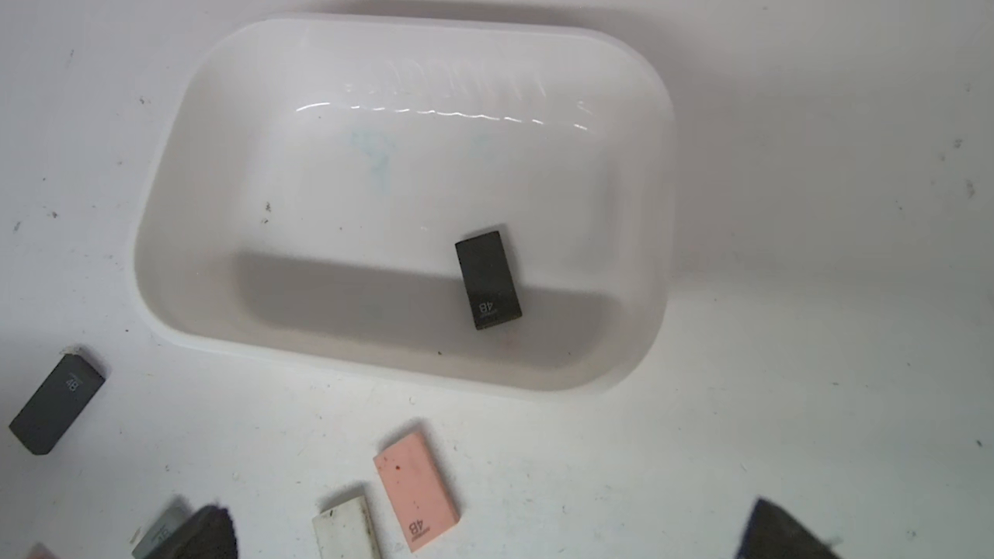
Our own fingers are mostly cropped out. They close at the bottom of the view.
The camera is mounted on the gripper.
| tool tip to the storage box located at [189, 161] along axis | 197 mm. |
| left or right from the jaws to the storage box | Left. |
